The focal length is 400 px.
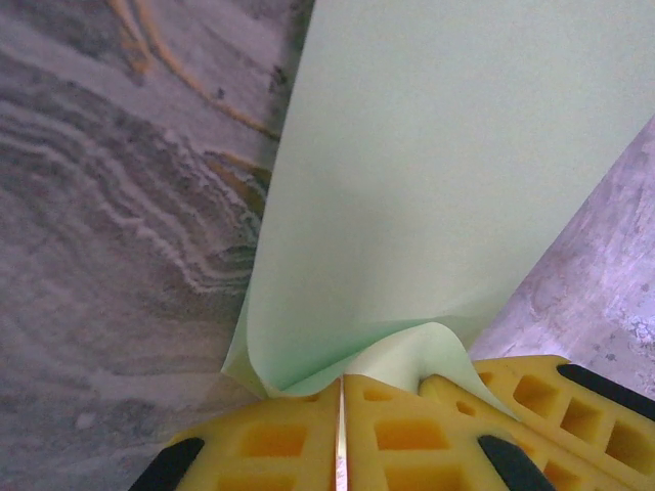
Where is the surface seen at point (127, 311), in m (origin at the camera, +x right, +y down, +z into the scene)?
(-0.025, 0.008, 0.048)

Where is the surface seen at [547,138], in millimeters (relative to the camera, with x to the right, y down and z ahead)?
(51, -26, 95)

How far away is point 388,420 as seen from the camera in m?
0.07

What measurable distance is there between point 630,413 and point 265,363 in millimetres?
96

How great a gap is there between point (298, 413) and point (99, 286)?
0.138ft

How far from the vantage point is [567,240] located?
5.98 inches

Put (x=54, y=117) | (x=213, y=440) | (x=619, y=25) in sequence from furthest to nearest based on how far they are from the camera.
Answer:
(x=619, y=25), (x=213, y=440), (x=54, y=117)

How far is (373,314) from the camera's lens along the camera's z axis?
0.09 metres

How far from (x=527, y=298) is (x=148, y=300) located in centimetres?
15.1

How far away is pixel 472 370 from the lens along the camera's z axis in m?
0.12

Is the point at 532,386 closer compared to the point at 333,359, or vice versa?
the point at 333,359

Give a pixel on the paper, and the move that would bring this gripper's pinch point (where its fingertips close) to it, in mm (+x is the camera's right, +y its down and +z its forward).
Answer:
(430, 184), offset (17, -47, -18)

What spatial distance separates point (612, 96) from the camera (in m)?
0.10

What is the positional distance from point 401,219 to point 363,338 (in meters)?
0.03

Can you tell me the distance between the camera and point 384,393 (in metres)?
0.08

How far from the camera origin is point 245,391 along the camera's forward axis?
7.2 centimetres

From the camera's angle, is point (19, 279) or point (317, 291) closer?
point (19, 279)

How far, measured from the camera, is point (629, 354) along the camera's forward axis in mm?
589
